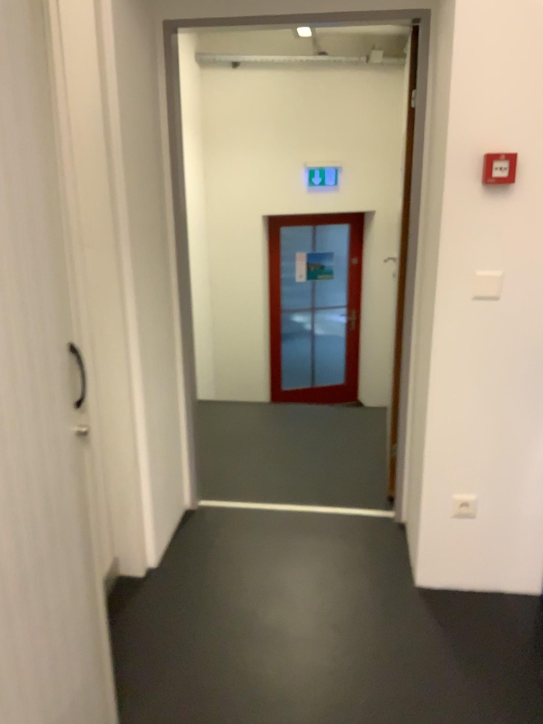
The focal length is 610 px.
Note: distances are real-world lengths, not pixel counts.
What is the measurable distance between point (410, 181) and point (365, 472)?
1.52 m

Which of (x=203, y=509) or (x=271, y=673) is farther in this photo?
(x=203, y=509)

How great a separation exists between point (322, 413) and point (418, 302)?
67.7 inches

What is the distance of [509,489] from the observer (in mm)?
2135

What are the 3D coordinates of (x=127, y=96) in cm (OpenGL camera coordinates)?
(-48, 87, -203)

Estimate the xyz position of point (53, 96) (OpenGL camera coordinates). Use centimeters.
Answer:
(-42, 50, -118)

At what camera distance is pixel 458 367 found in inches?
79.8

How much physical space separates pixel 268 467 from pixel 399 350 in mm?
1027

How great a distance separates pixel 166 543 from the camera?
2.54 metres

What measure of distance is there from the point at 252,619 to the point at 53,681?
96 centimetres

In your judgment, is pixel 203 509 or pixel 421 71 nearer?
pixel 421 71

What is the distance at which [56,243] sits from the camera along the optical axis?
1221 mm

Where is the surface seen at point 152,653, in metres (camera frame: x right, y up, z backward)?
(-0.38, -0.98, -1.97)

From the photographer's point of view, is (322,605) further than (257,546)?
No

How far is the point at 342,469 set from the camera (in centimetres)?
316

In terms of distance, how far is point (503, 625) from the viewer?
6.83ft

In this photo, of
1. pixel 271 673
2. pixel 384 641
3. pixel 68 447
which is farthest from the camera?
pixel 384 641

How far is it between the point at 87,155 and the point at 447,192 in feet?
3.66

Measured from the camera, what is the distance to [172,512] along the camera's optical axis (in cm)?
269

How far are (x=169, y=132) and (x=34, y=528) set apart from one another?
1549 millimetres

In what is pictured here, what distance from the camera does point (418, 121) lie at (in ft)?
7.15

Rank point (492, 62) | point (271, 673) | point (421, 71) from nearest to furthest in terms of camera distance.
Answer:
1. point (492, 62)
2. point (271, 673)
3. point (421, 71)

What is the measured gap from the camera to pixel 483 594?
225cm
